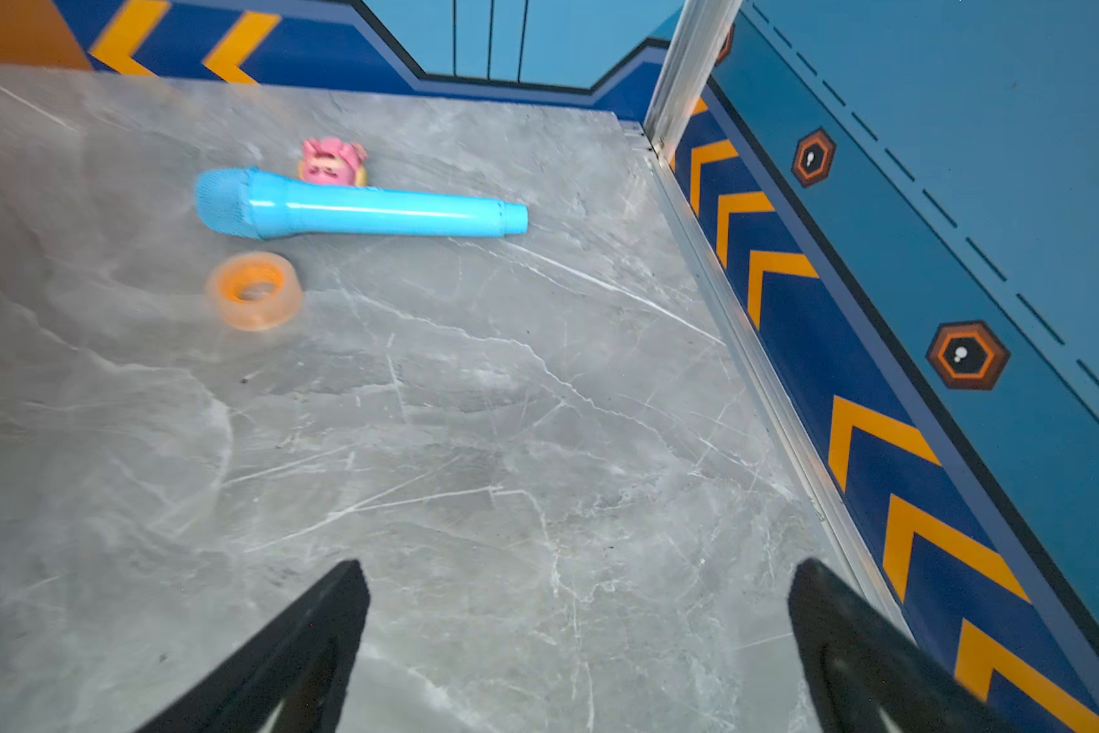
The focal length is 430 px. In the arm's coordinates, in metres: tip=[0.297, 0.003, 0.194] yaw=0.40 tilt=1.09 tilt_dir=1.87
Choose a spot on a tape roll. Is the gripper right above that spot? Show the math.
Tape roll: at (255, 294)
Spot straight below the gripper: (507, 630)
Error right in the picture ~ -0.192 m
Error up in the picture ~ 0.183 m
Picture right, in the arm's axes = (cos(yaw), sin(yaw)) = (cos(0.40), sin(0.40)) = (0.921, 0.389)
Picture up, in the arm's axes = (-sin(yaw), cos(yaw)) = (-0.389, 0.921)
Move = error right * picture right + error up * picture up = -0.192 * (0.921, 0.389) + 0.183 * (-0.389, 0.921) = (-0.248, 0.094) m
Target = tip + move = (0.297, 0.003) + (-0.248, 0.094) = (0.049, 0.097) m
Distance to move = sqrt((-0.248)**2 + 0.094**2) = 0.265 m
Lined up (within 0.02 m)? 0.265 >= 0.02, so no
